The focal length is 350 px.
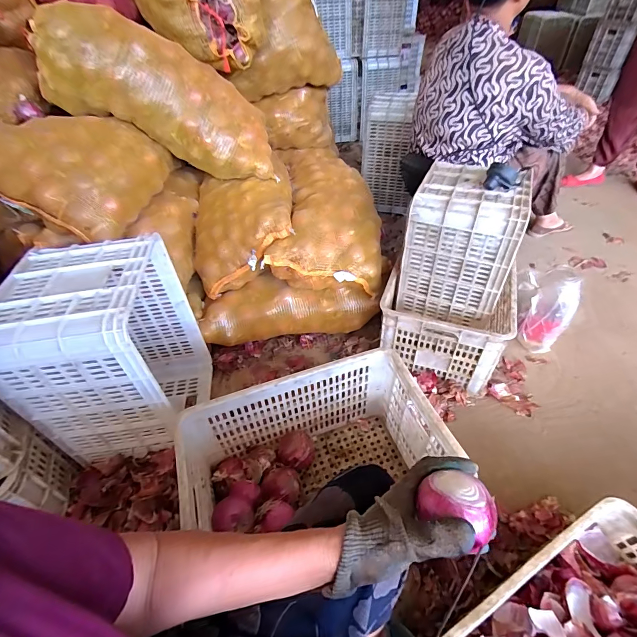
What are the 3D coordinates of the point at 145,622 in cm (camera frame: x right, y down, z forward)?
(-17.5, 30.8, 36.0)

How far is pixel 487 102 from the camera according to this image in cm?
102.8

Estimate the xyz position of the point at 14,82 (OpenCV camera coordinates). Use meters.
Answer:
(-0.899, -0.698, 1.056)

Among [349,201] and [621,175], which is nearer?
[349,201]

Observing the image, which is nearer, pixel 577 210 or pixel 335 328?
pixel 335 328

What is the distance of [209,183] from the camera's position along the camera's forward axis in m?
1.260

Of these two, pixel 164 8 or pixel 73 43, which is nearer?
pixel 73 43

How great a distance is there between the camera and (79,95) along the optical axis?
1017 millimetres

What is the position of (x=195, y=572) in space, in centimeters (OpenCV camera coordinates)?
(-13.0, 26.8, 37.4)

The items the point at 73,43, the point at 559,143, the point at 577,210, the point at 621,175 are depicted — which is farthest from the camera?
the point at 621,175

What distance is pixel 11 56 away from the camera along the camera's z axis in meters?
1.115

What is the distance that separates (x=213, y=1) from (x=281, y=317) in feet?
3.090

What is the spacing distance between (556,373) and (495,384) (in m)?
0.219

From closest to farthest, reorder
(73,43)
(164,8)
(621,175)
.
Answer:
(73,43), (164,8), (621,175)

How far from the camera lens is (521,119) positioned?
1054 mm

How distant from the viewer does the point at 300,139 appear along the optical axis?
1.542 metres

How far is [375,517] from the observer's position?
1.215 ft

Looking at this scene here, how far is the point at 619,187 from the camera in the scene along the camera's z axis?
196.7 centimetres

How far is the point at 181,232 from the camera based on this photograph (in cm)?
115.3

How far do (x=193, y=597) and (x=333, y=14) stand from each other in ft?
9.464

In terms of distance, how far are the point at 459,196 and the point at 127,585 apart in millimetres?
985

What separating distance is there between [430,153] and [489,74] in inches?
10.18

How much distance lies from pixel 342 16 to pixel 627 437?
2.675 meters
